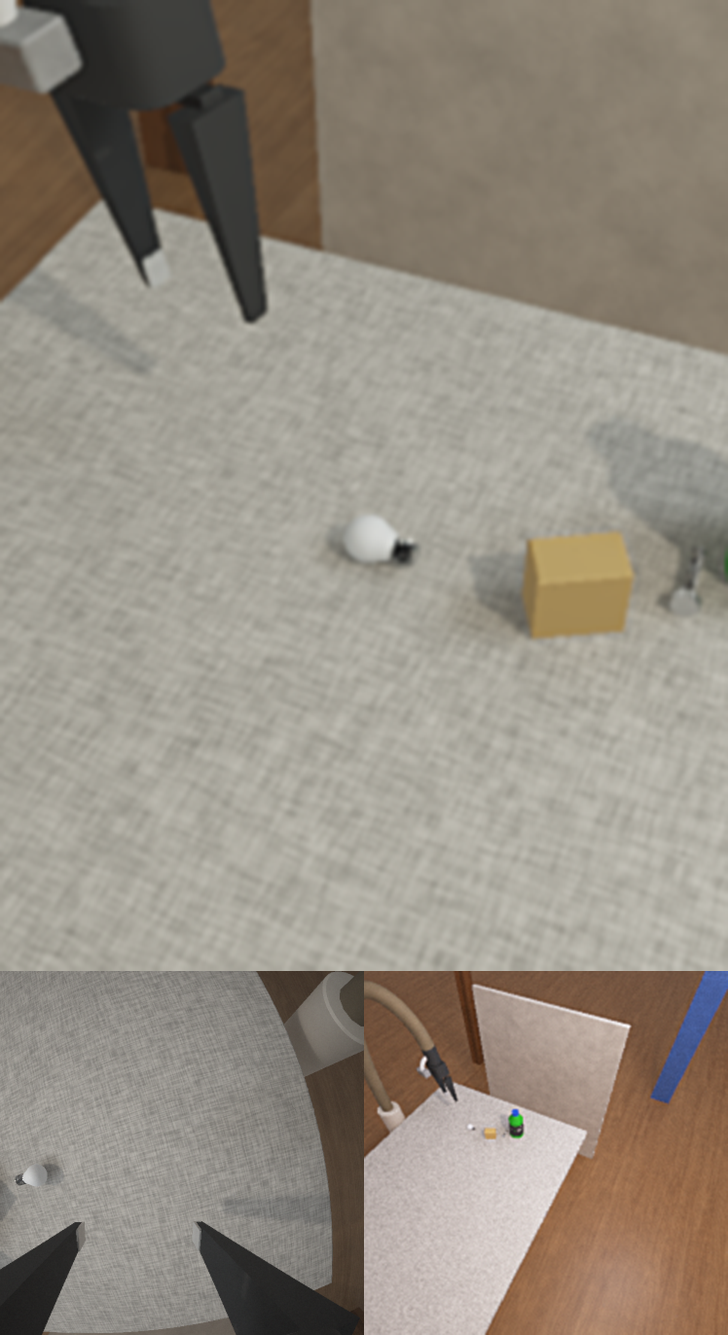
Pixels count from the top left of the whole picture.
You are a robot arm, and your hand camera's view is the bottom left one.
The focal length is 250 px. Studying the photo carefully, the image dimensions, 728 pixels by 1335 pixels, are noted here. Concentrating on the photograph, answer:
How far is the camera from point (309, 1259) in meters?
0.24

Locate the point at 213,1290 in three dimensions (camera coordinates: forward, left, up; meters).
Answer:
(0.243, -0.039, -0.147)

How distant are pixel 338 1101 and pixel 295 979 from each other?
0.51 metres

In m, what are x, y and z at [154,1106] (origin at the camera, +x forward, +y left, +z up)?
(0.228, 0.025, 0.043)

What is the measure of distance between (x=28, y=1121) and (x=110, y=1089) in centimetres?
9.8

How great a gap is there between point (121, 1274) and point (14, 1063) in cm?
26.5

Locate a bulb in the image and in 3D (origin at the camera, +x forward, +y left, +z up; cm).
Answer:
(32, 1176), at (21.2, 14.4, -2.3)

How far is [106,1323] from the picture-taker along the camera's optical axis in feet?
0.82

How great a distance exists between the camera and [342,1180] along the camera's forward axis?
861 millimetres

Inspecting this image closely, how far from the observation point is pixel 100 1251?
241mm

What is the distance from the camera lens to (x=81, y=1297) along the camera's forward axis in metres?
0.25

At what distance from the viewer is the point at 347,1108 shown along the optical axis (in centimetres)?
83.7

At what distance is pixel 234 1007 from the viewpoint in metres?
0.22

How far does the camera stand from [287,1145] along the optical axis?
0.23 meters
